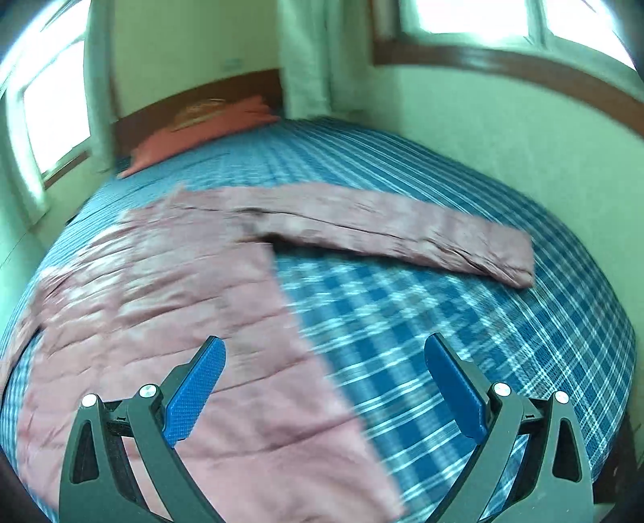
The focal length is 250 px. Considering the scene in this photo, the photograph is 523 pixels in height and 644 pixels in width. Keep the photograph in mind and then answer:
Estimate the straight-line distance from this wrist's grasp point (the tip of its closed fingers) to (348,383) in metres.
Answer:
0.08

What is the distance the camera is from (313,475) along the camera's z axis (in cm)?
12.5

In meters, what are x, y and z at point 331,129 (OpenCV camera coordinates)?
(0.021, -0.527, 0.813)

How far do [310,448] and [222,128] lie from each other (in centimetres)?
138.6

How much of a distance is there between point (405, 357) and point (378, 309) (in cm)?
5.6

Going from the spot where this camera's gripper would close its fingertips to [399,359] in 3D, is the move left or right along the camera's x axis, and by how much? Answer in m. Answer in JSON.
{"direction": "right", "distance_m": 0.061}

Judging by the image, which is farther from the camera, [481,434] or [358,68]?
[358,68]

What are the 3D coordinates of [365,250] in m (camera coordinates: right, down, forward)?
(0.045, -0.024, 0.278)

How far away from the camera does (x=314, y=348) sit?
208 mm

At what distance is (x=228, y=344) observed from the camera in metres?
0.20

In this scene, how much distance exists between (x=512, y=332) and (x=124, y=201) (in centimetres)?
97.8

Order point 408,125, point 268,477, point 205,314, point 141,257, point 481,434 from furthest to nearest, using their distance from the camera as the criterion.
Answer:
point 408,125, point 141,257, point 205,314, point 268,477, point 481,434

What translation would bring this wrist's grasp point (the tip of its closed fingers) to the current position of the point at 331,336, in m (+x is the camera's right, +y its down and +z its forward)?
(0.004, 0.022, 0.088)

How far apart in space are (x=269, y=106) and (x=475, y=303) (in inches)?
70.24

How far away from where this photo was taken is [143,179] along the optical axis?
732 mm

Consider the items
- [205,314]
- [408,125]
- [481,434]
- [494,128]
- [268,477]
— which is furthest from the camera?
[408,125]

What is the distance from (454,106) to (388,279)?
0.55 m

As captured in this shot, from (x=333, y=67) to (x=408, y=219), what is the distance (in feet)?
2.61

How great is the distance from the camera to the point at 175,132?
1.01 m

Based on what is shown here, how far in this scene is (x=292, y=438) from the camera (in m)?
0.14

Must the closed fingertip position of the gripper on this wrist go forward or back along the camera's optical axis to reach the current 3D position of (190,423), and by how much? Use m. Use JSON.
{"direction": "back", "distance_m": 0.064}

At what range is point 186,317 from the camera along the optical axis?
0.733ft

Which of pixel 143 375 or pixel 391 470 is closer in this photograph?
pixel 391 470

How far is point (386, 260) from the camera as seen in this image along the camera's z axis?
0.28 metres

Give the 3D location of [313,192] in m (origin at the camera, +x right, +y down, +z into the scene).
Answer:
(-0.019, -0.121, 0.365)

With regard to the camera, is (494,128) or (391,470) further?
(494,128)

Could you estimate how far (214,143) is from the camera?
0.91 metres
